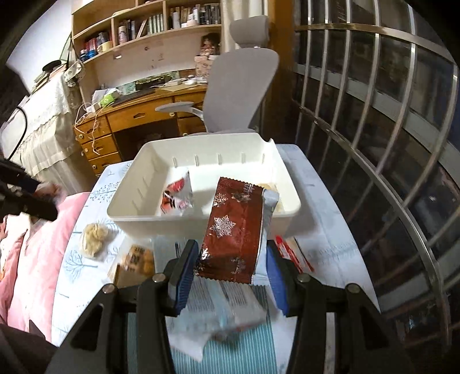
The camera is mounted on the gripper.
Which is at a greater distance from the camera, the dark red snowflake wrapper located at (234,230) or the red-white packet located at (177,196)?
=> the red-white packet
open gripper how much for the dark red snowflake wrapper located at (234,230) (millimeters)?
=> about 35 mm
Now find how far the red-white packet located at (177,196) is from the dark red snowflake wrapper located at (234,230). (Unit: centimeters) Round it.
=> about 21 cm
